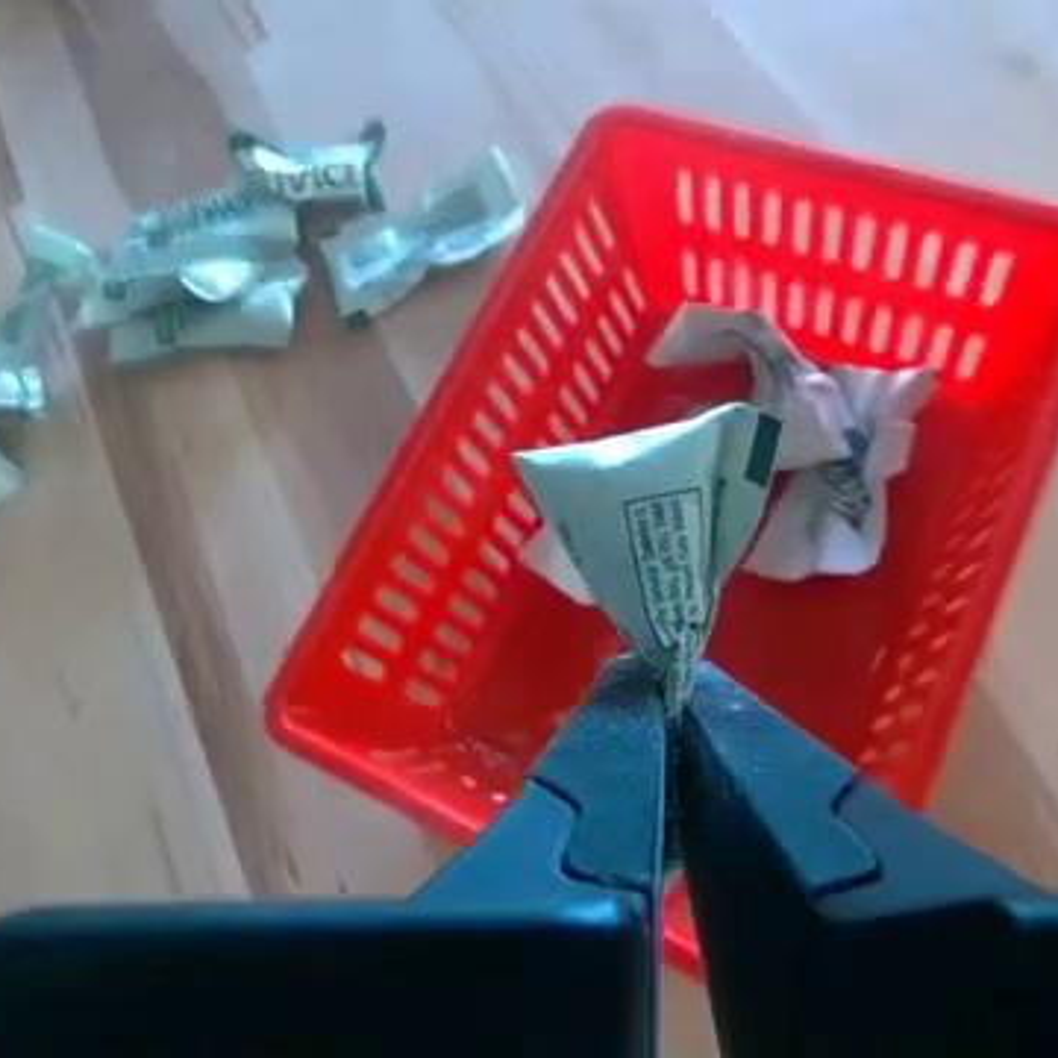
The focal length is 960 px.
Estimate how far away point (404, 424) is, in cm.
26.1
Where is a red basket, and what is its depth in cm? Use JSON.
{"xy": [912, 268], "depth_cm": 20.2}
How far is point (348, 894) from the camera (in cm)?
22.1
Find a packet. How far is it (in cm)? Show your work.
Position in the image: (383, 251)
Edge pixels: (332, 284), (516, 190)
Apparent span = sqrt((516 - 332)**2 + (284 - 190)**2) = 207 px
True span ~ 6.0 cm
Distance from the camera = focal length * true span / apparent span = 960 * 6.0 / 207 = 27.8 cm
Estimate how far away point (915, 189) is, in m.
0.187
